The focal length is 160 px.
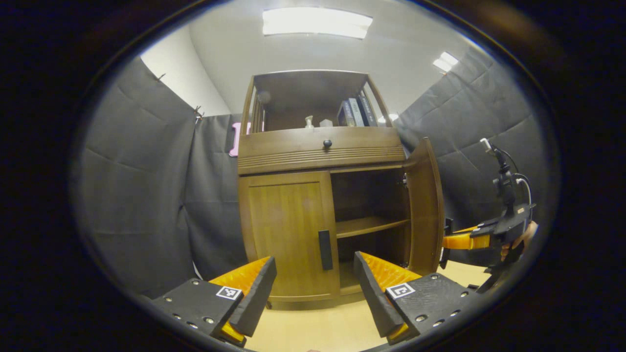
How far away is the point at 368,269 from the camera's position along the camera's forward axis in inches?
3.75

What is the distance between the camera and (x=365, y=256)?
11.6 cm

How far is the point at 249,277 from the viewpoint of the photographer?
0.09 metres

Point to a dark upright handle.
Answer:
[325, 250]

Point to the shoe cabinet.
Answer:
[313,161]

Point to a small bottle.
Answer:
(308, 122)

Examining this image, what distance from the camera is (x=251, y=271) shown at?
95 mm

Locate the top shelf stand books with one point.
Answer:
(354, 112)

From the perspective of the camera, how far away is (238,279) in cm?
7.8

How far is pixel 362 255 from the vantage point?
0.12m

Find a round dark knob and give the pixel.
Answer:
(327, 143)

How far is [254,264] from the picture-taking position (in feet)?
0.35

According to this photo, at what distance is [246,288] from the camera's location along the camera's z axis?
0.230 ft
